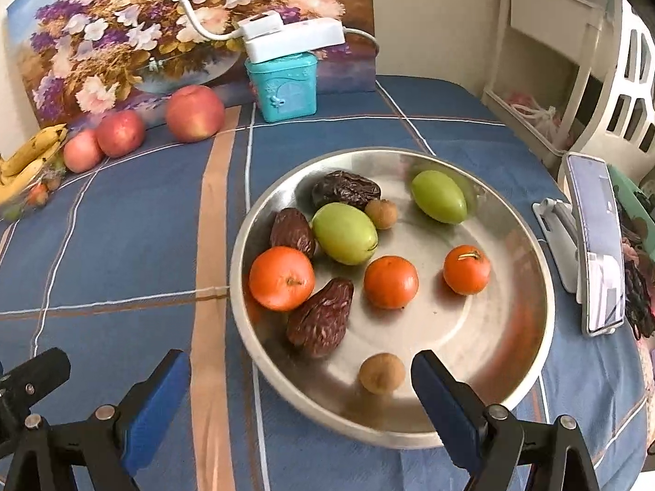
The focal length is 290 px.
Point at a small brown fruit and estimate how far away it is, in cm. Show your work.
Pixel: (381, 211)
Edge pixels: (373, 199), (392, 225)
Apparent size = √((392 - 373)² + (225 - 199)²) = 32 px
True size ≈ 2.4 cm
Distance from the camera = focal length × true size / apparent size = 290 × 2.4 / 32 = 21.8 cm
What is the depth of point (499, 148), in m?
0.276
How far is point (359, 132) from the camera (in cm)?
29.3
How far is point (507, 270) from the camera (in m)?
0.184
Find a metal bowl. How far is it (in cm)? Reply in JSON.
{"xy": [492, 337], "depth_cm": 16.6}
